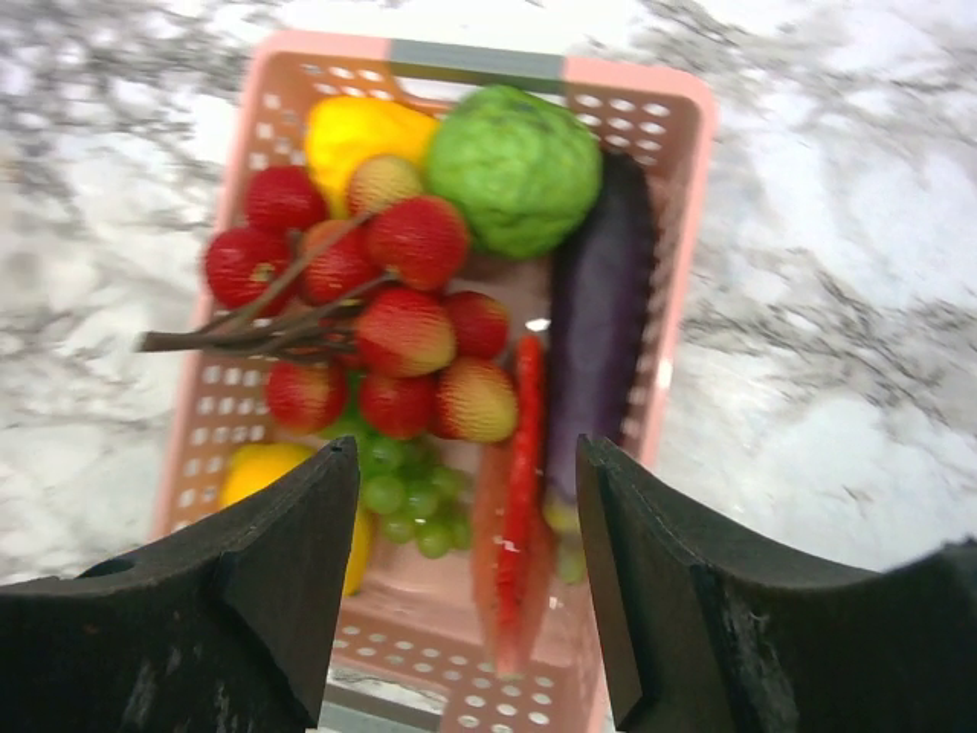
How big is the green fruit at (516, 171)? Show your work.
Physical size: about 7.0 cm
Edges: (454, 109), (573, 229)
Size in the image = sqrt((573 - 454)^2 + (229 - 109)^2) = 169 px
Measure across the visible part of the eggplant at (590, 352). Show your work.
Physical size: about 18.4 cm
Edges: (566, 534), (617, 151)
Size in the image = sqrt((617 - 566)^2 + (534 - 151)^2) = 386 px
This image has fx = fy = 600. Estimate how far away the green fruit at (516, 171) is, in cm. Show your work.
Depth = focal length * physical size / size in the image = 600 * 7.0 / 169 = 24.9 cm
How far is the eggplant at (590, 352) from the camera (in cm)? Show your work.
Depth = focal length * physical size / size in the image = 600 * 18.4 / 386 = 28.6 cm
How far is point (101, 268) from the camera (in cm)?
37.3
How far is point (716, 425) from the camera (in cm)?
31.4
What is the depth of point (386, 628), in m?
0.321
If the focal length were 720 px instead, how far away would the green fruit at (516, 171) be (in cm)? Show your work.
Depth = focal length * physical size / size in the image = 720 * 7.0 / 169 = 29.8 cm
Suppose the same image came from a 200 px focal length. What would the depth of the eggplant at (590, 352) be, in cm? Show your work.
Depth = focal length * physical size / size in the image = 200 * 18.4 / 386 = 9.5 cm
